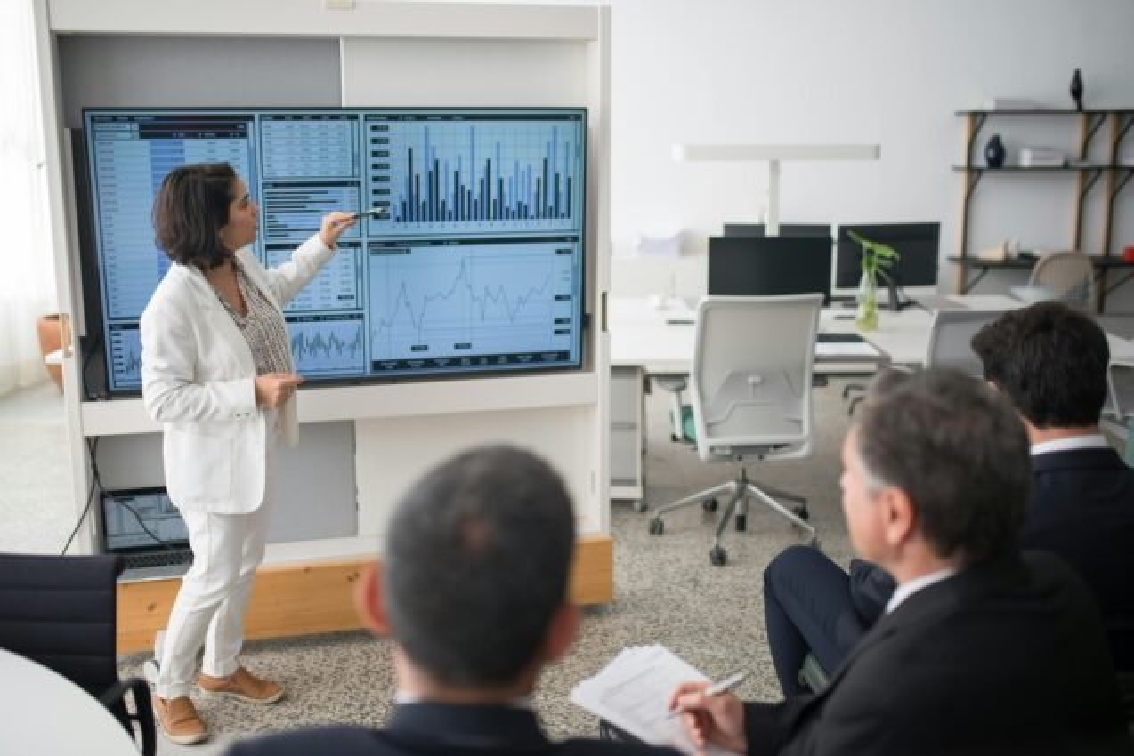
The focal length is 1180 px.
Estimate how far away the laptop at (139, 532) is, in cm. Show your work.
Edge pixels: (101, 533), (188, 533)
Actual size ≈ 27.3 cm
Size in pixels = 188 − 101 = 87 px
Distance from the camera = focal length × actual size ÷ size in pixels = 1180 × 27.3 ÷ 87 = 370.3 cm
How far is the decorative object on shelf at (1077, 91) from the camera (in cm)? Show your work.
Edge pixels: (1078, 67), (1078, 110)
Actual size ≈ 30.1 cm
Size in pixels = 110 − 67 = 43 px
Distance from the camera = focal length × actual size ÷ size in pixels = 1180 × 30.1 ÷ 43 = 826.0 cm
